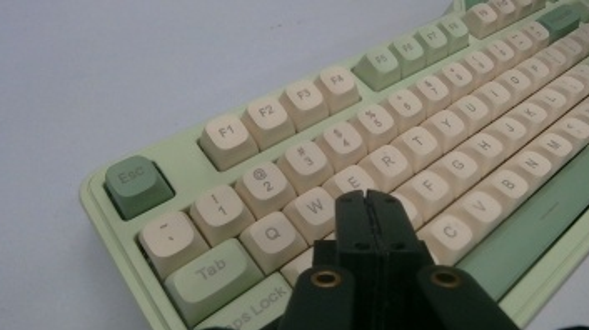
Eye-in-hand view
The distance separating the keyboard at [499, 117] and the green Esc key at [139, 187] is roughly 165 mm.
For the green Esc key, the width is 18 mm.
